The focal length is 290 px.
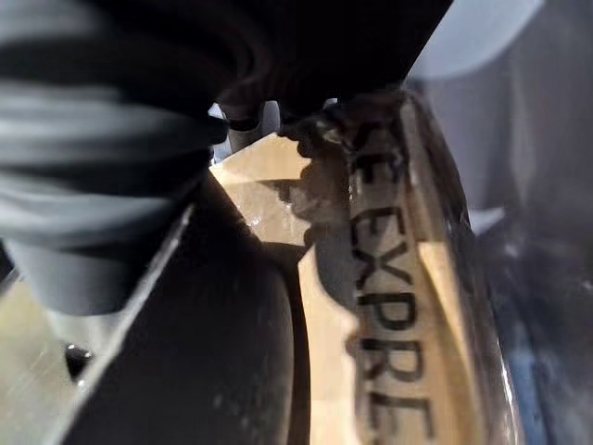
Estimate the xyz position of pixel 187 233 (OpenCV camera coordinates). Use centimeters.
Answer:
(-2.1, -0.1, 6.3)

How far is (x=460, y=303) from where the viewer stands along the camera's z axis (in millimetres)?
81

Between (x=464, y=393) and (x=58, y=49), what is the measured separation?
0.361 ft

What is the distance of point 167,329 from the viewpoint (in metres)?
0.052

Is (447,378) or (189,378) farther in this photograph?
(447,378)

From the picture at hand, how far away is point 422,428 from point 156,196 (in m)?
0.094

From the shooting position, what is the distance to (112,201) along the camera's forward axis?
5.6 centimetres

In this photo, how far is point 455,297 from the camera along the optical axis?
0.269 feet

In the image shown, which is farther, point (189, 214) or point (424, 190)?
point (424, 190)

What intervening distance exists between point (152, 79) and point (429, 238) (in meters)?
0.082

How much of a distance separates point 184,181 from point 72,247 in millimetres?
25

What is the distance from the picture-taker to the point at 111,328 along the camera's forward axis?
0.067 meters

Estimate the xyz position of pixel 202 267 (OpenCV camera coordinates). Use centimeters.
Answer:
(-1.8, 0.7, 6.4)

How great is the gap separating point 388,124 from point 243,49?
2.10 inches

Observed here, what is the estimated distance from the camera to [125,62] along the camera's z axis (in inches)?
1.78

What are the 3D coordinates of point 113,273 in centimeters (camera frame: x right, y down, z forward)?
(-3.6, 0.8, 6.2)

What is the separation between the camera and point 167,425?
0.153 feet

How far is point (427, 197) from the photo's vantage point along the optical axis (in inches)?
3.67

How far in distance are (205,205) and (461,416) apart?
3.45 inches

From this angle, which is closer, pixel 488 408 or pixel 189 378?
pixel 189 378

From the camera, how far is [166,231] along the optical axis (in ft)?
0.204
